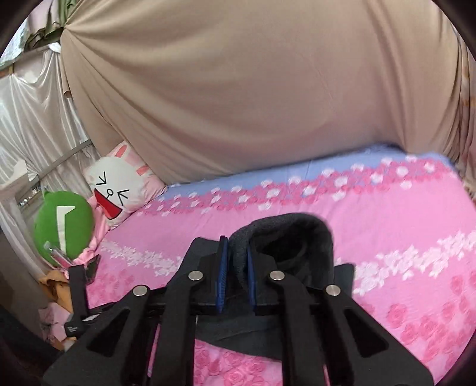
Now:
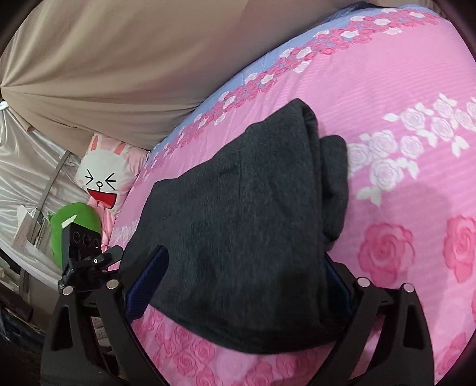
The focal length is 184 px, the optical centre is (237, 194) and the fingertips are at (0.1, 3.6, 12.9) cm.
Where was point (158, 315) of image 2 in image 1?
[201, 343]
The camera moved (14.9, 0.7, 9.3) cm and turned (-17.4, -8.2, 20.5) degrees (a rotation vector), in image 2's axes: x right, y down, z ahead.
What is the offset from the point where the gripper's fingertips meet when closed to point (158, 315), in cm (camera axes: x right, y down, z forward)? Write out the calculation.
Match in image 1: (201, 343)
Lens distortion: too large to triangulate
Depth by eye ≈ 17.3 cm
Right of the camera ≈ -9.7 cm
Down from the camera ≈ 14.8 cm
Offset = (right, down, depth) - fingertips = (-9.7, 14.8, 17.3) - (0.1, 3.6, 12.9) = (-9.8, 11.2, 4.4) cm
If I closed now, would that point be between the fingertips? no
